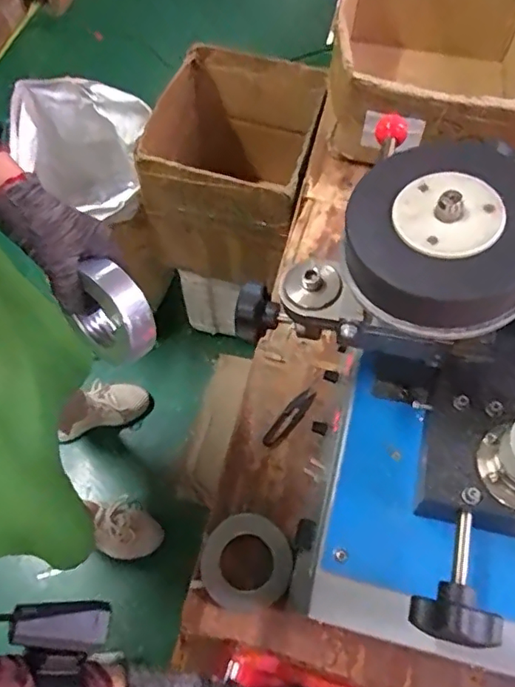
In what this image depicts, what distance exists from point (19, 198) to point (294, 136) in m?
0.791

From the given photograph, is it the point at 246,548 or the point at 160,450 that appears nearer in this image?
the point at 246,548

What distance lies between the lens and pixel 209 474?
1.355m

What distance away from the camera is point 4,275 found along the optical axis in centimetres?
63.4

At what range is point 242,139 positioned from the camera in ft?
4.083

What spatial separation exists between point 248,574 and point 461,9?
99.7 centimetres

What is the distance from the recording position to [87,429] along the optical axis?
1.331 metres

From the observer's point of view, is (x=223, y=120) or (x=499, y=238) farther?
(x=223, y=120)

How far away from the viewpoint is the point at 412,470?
0.506m

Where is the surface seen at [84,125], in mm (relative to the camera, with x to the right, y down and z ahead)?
(-388, -489, 1210)

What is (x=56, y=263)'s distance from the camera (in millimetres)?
454

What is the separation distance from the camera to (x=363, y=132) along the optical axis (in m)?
0.846

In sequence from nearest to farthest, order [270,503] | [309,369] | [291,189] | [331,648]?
[331,648] → [270,503] → [309,369] → [291,189]

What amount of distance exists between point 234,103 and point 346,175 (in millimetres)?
404

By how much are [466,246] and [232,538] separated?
0.440m

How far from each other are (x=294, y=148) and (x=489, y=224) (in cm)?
86.8

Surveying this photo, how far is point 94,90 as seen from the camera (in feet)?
3.570

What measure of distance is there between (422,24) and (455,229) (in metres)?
0.864

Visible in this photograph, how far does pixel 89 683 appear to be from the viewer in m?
0.393

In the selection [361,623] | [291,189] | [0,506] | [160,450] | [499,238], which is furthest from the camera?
[160,450]

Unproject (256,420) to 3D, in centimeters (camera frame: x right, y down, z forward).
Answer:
(-0.1, 10.3, 72.3)

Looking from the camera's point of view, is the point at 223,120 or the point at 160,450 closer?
the point at 223,120

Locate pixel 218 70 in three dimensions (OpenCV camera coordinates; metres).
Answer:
(-0.081, -0.571, 1.129)
